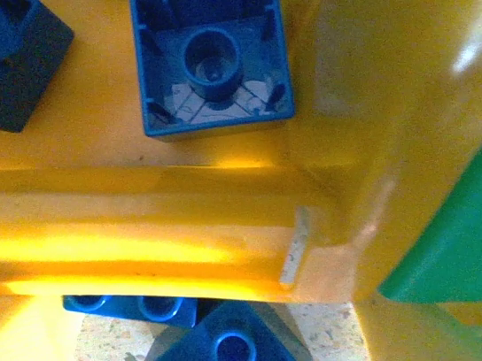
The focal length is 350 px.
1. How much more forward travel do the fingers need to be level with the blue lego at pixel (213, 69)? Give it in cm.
For the fingertips to be even with the blue lego at pixel (213, 69), the arm must advance 1.7 cm.
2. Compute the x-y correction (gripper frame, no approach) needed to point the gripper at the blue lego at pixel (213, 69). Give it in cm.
The alignment correction needed for the blue lego at pixel (213, 69) in the end effector's frame is 0.1 cm left and 5.3 cm up.
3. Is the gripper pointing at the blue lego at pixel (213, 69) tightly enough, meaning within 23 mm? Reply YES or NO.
NO
